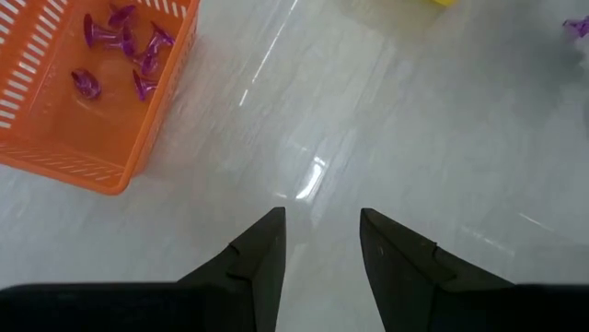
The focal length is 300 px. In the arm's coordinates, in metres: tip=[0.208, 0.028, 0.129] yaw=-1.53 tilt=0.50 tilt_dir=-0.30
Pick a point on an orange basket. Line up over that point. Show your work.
Orange basket: pixel (76, 139)
Where the gripper would land: (280, 213)
Error right in the picture ≈ -0.151 m
Error up in the picture ≈ 0.054 m
Picture right, in the arm's axes = (cos(yaw), sin(yaw)) = (cos(-1.53), sin(-1.53)) = (0.041, -0.999)
Picture up, in the arm's axes = (-sin(yaw), cos(yaw)) = (0.999, 0.041)
Move = error right * picture right + error up * picture up = -0.151 * (0.041, -0.999) + 0.054 * (0.999, 0.041) = (0.048, 0.153) m
Target = tip + move = (0.208, 0.028) + (0.048, 0.153) = (0.256, 0.181) m
Length of the move = sqrt(0.048^2 + 0.153^2) = 0.160 m
Lined up before the move (within 0.02 m)? 0.160 >= 0.02, so no
